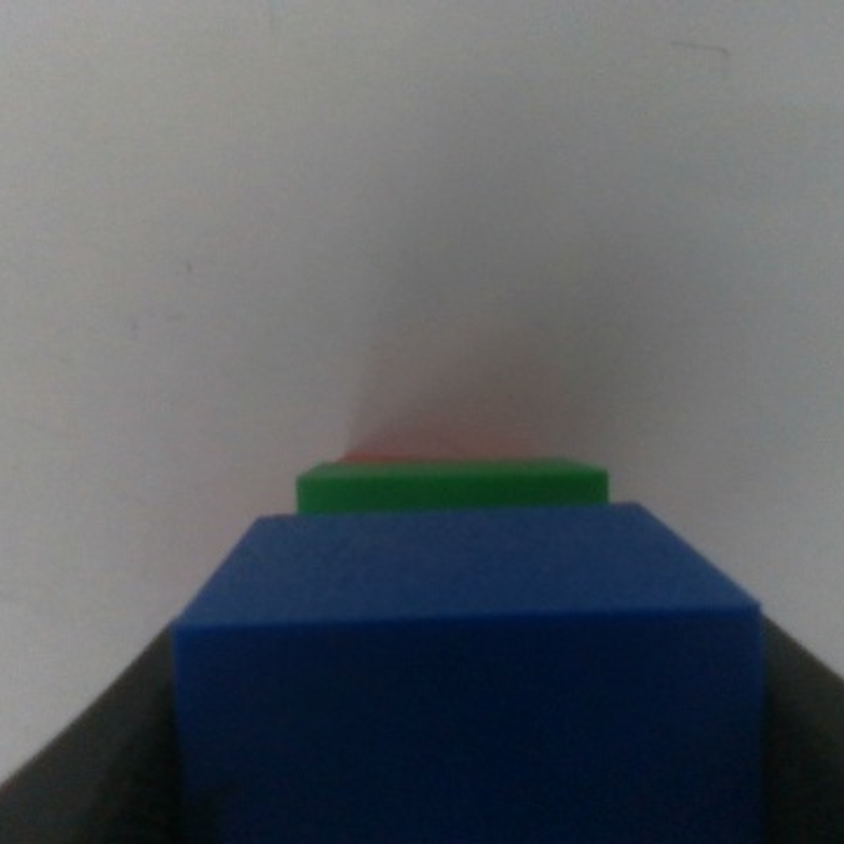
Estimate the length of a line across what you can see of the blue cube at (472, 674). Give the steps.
True size ≈ 5.5 cm
Edge pixels: (174, 674), (763, 674)
Size in pixels = 763 − 174 = 589 px
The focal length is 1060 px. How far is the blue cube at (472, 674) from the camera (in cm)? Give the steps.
Distance from the camera = focal length × true size / size in pixels = 1060 × 5.5 / 589 = 9.9 cm
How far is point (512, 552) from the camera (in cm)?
14.7
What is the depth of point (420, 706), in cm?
10.5
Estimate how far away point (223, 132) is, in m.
0.267
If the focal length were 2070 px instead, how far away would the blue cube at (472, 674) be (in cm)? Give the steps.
Distance from the camera = focal length × true size / size in pixels = 2070 × 5.5 / 589 = 19.3 cm
